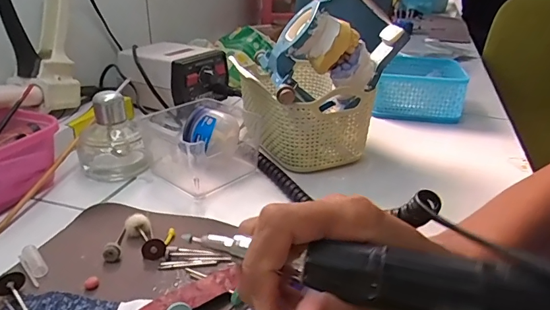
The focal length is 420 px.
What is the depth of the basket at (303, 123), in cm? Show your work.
Edges: (240, 91), (376, 91)
True span ≈ 16.1 cm
Apparent span = 376 - 240 = 136 px
Distance = focal length × true span / apparent span = 420 × 16.1 / 136 = 49.7 cm
